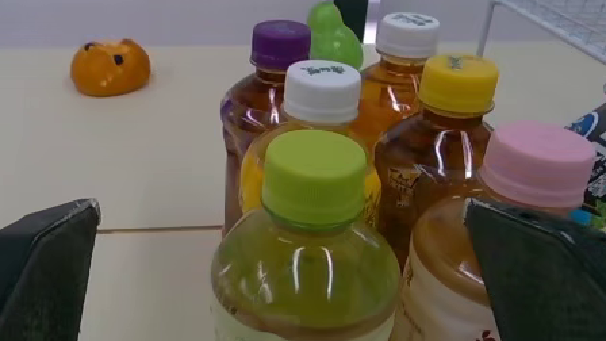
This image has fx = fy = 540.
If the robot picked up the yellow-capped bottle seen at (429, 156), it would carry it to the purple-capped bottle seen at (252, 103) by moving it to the left in the frame.
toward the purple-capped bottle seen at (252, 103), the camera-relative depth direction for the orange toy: closer
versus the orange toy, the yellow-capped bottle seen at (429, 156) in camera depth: closer
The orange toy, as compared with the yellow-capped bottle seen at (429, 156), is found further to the left in the image.
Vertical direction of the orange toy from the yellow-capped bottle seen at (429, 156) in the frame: up
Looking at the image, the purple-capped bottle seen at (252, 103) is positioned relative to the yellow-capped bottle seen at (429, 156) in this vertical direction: up.
